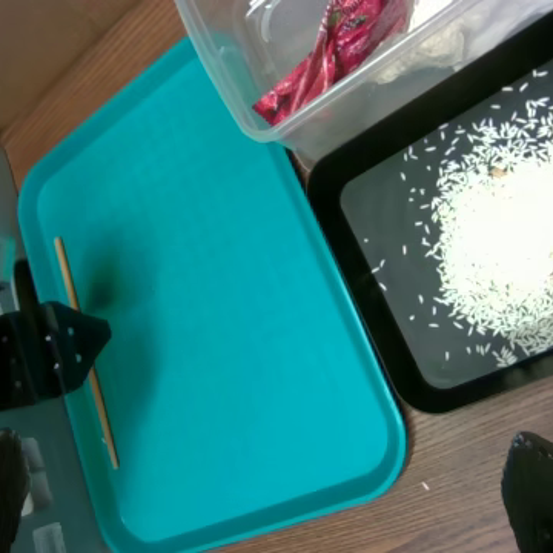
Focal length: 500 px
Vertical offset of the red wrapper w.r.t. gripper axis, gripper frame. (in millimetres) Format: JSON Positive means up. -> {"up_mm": 64}
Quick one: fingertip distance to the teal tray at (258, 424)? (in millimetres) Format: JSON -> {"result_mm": 316}
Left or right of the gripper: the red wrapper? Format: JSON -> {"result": "right"}
